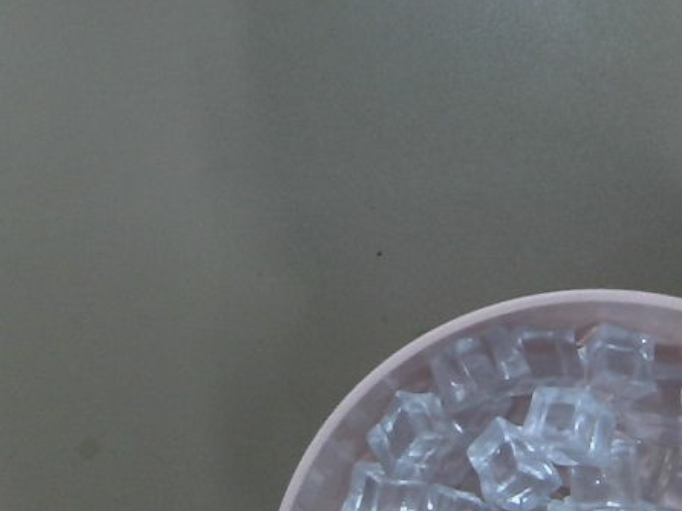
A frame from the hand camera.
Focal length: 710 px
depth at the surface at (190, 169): 0.326 m
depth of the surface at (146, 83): 0.330 m
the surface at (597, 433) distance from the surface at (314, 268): 0.137 m
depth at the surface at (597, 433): 0.240 m
